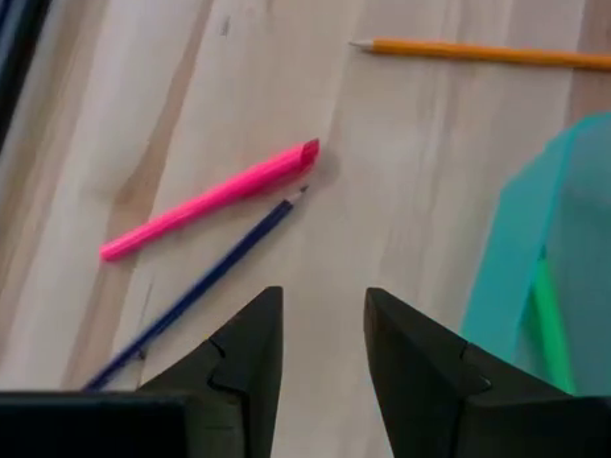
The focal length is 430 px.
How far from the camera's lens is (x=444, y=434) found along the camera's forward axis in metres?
0.066

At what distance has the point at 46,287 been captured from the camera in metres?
0.233

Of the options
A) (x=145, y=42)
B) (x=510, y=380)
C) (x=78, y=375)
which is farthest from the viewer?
(x=145, y=42)

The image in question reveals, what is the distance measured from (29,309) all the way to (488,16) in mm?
320

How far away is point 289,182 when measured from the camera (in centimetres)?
24.7

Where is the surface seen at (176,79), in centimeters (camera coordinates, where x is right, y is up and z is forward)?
(-7.7, 8.8, 25.2)

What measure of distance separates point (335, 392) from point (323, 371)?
1.3 centimetres

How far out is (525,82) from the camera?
10.28 inches

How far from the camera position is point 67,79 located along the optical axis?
249 mm

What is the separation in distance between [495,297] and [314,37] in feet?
0.592

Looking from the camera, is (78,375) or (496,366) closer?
(496,366)

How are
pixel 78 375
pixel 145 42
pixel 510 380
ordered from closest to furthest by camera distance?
pixel 510 380
pixel 78 375
pixel 145 42

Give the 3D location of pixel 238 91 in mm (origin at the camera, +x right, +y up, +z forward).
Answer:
(-40, 81, 253)

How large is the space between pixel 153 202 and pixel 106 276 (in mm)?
49

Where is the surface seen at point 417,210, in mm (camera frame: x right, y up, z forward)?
(64, 11, 248)

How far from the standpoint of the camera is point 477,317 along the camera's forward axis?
234mm

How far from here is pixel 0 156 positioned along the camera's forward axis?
0.241 metres

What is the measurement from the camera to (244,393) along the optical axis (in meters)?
0.058

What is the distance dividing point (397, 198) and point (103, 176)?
0.558ft

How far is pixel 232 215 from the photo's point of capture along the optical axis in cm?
24.3

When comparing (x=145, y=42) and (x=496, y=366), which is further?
(x=145, y=42)

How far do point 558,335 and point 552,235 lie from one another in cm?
5.7
